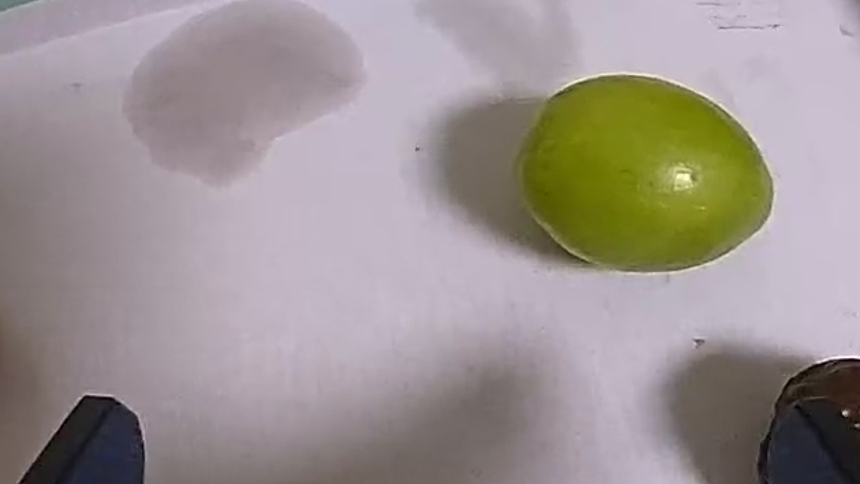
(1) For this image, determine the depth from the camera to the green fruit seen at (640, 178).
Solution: It's roughly 150 mm from the lens.
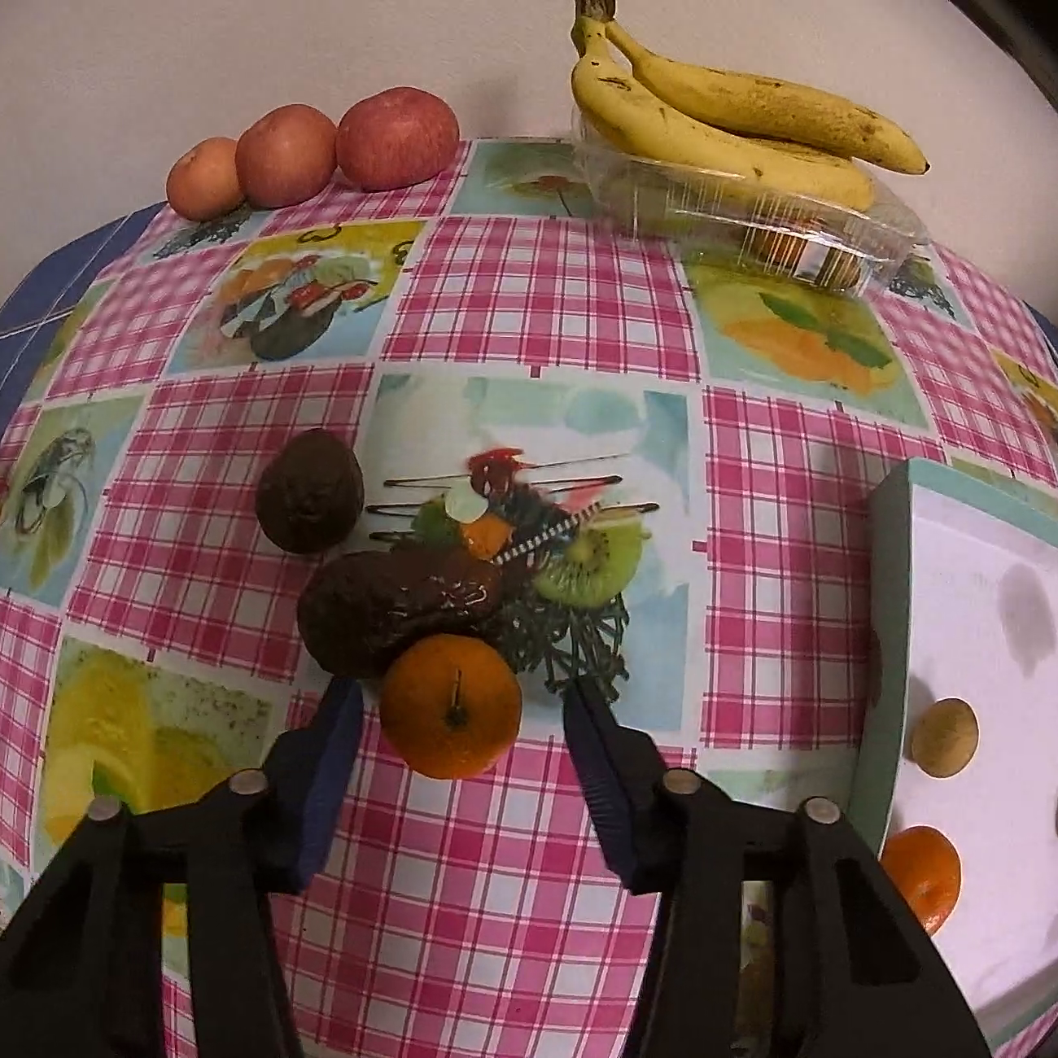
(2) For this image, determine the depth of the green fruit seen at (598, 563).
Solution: It's roughly 147 mm from the lens.
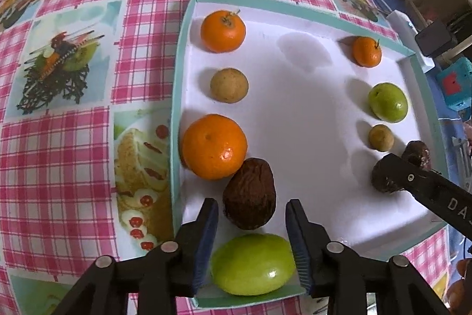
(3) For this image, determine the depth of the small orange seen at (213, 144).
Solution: It's roughly 122 mm from the lens.
